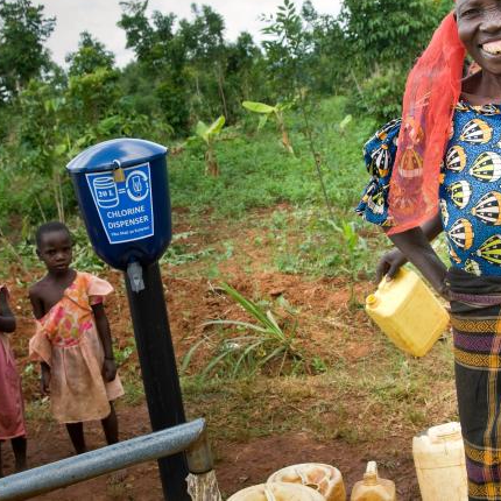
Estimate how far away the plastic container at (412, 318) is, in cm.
220.3
